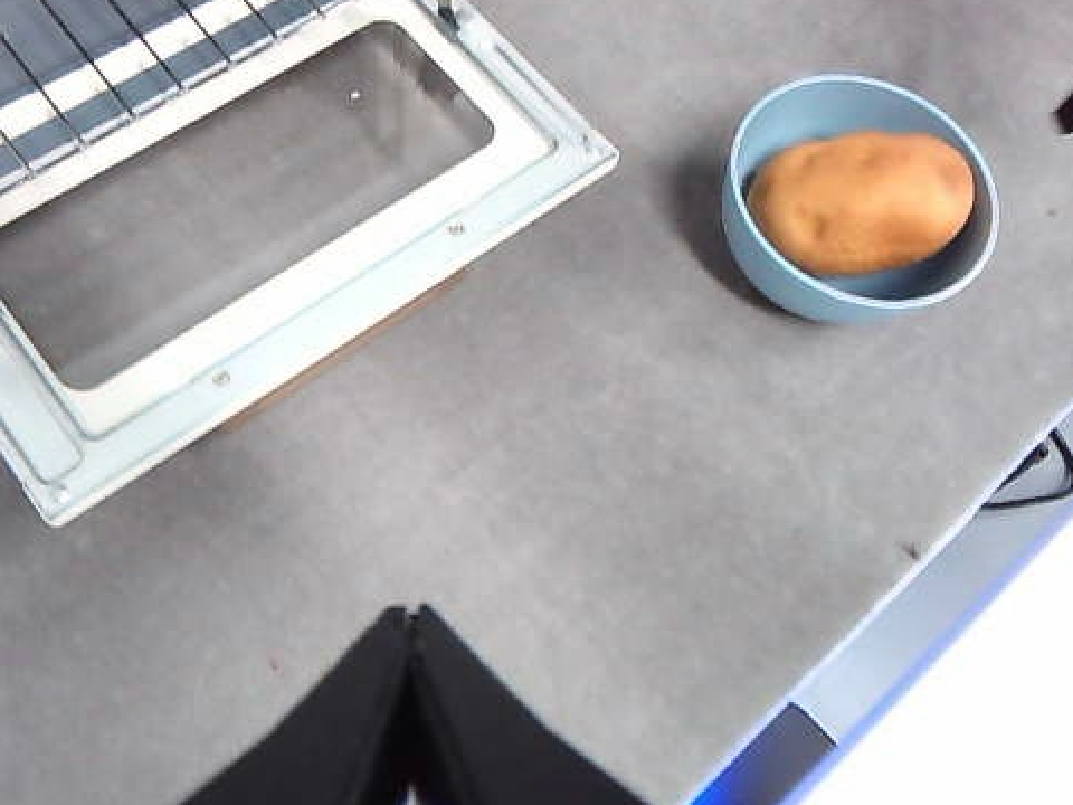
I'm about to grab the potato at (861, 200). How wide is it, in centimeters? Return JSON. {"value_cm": 6.3}
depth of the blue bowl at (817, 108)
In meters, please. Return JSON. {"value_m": 0.486}
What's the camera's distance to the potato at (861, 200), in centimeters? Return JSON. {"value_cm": 45.2}
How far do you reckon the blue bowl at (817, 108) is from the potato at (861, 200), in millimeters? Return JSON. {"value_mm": 62}
